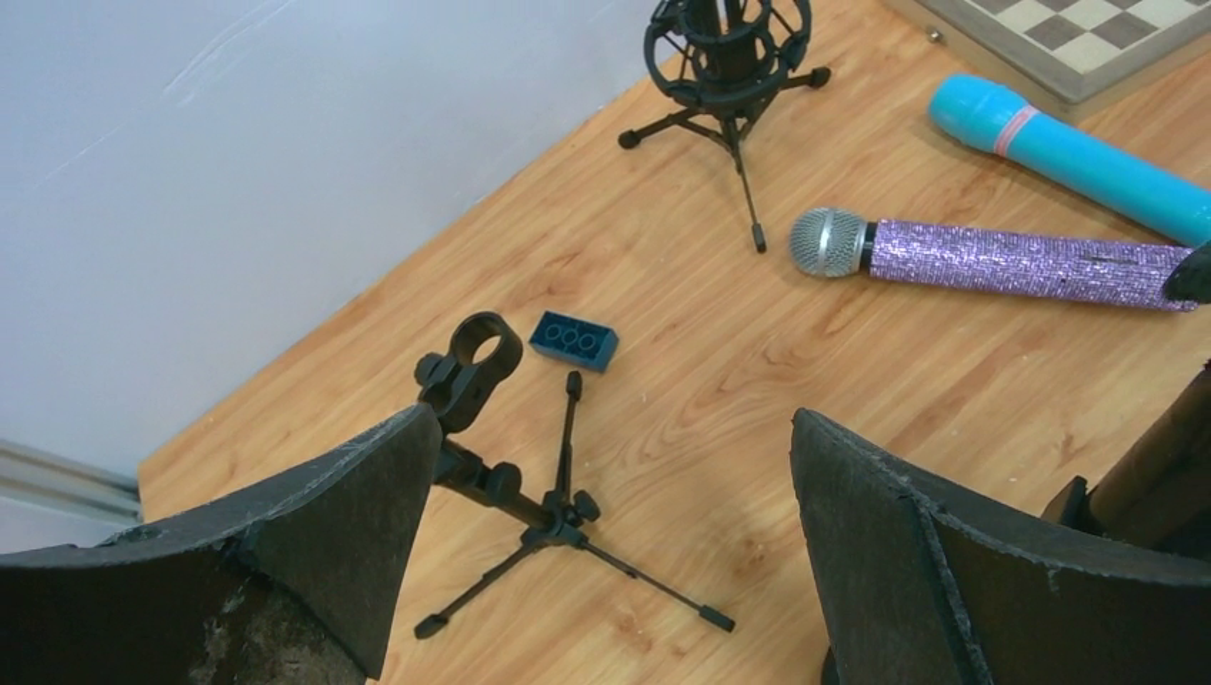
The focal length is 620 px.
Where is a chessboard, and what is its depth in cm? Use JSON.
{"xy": [1074, 50], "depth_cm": 46.0}
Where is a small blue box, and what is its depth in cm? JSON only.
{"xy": [573, 341], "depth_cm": 48.1}
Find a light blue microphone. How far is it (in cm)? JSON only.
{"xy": [981, 113], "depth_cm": 44.5}
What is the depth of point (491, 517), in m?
0.454
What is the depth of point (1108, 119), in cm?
45.2
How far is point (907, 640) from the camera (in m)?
0.091
